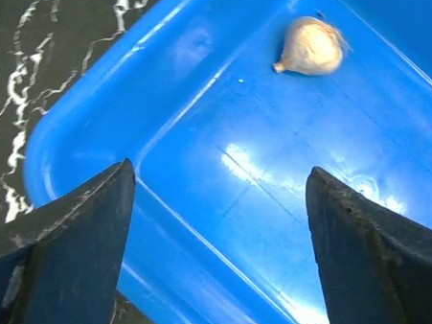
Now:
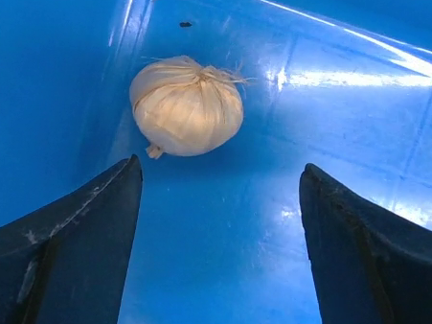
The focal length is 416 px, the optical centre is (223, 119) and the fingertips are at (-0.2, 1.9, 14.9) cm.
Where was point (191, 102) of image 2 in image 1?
[325, 40]
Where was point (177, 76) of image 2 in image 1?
[321, 23]
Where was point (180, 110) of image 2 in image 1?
[318, 41]
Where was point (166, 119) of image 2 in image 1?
[307, 43]
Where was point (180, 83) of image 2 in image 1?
[323, 27]
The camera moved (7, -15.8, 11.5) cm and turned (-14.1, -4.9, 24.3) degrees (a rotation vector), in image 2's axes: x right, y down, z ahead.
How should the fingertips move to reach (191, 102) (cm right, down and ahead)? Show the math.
Match in image 1: (325, 40)
Lens distortion: small
With the camera's turn undone = (325, 40) rotated by (14.1, 4.9, -24.3) degrees = (304, -123)
Shift in y = -123 - 102 = -225 px
Pixels from centre = -123 - 119 = -242 px
Depth = (focal length · move down - pixels from centre · move ahead) / shift = (416 · (-15.8) - (-242) · 11.5) / (-225) = (-6572.8 - (-2783)) / (-225) = -3789.8 / (-225) = 16.8 cm
Right of the camera = (x - centre x) · depth / focal length = (191 - 223) · 16.8 / 416 = -1.3 cm
Down from the camera = (y - centre y) · depth / focal length = (102 - 119) · 16.8 / 416 = -0.7 cm
From the fingertips = (right, down, depth) - fingertips = (-1.3, -0.7, 16.8) - (-0.2, 1.9, 14.9) = (-1.1, -2.6, 1.9) cm
Between the fingers? no
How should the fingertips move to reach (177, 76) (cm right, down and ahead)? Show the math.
Match in image 1: (321, 23)
Lens distortion: small
With the camera's turn undone = (321, 23) rotated by (14.1, 4.9, -24.3) degrees = (293, -140)
Shift in y = -140 - 76 = -216 px
Pixels from centre = -140 - 119 = -259 px
Depth = (focal length · move down - pixels from centre · move ahead) / shift = (416 · (-15.8) - (-259) · 11.5) / (-216) = (-6572.8 - (-2978.5)) / (-216) = -3594.3 / (-216) = 16.6 cm
Right of the camera = (x - centre x) · depth / focal length = (177 - 223) · 16.6 / 416 = -1.8 cm
Down from the camera = (y - centre y) · depth / focal length = (76 - 119) · 16.6 / 416 = -1.7 cm
From the fingertips = (right, down, depth) - fingertips = (-1.8, -1.7, 16.6) - (-0.2, 1.9, 14.9) = (-1.6, -3.6, 1.7) cm
Between the fingers? no
